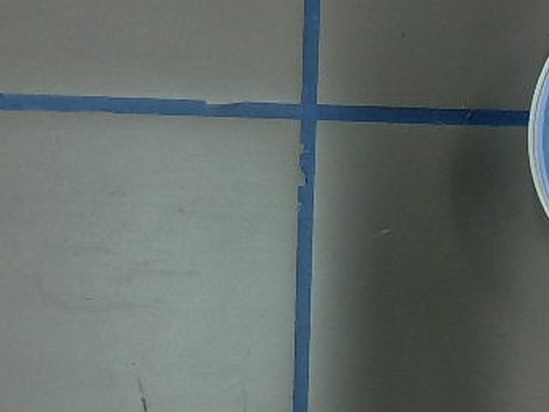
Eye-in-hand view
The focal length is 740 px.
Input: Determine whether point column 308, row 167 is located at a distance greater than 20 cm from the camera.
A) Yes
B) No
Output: A
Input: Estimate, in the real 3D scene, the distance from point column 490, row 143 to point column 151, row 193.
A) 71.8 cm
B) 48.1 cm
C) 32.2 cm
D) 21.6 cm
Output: D
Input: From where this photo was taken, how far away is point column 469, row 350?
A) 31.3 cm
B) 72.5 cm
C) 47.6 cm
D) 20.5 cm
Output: C
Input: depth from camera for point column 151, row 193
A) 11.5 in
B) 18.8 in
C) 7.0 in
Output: B
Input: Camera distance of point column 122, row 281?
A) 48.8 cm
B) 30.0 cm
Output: A
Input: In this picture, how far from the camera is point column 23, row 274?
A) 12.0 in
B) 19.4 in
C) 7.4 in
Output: B
